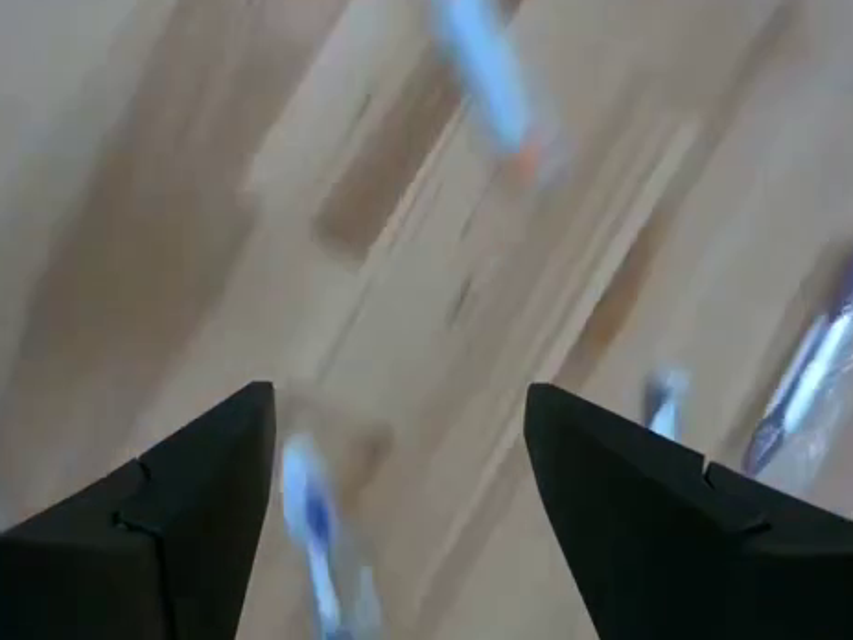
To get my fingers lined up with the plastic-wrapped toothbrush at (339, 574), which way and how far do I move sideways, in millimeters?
13 mm left.

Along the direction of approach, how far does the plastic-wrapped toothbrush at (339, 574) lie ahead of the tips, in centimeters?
~6 cm.

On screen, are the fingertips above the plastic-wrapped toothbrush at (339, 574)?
Yes.

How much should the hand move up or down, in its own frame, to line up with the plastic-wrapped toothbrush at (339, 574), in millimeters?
98 mm down.

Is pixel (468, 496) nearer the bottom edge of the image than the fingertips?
Yes.

